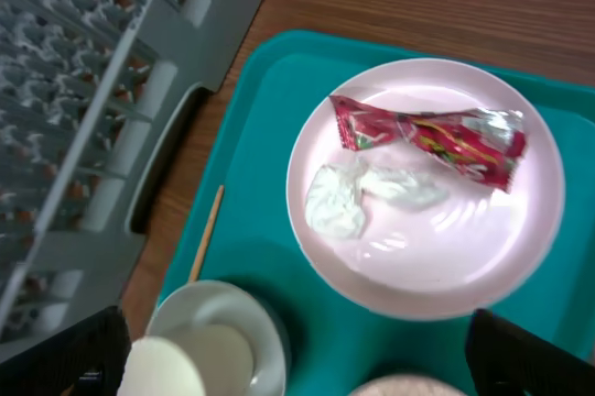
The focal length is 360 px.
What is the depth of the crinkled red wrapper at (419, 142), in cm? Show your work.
True size ≈ 12.5 cm
Edge pixels: (340, 135), (524, 152)
Size in the image = √((524 - 340)² + (152 - 135)²) = 185 px
Distance from the camera = focal length × true size / size in the image = 360 × 12.5 / 185 = 24.3 cm
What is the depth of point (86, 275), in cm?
30.6
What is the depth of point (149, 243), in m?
0.348
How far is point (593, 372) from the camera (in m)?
0.061
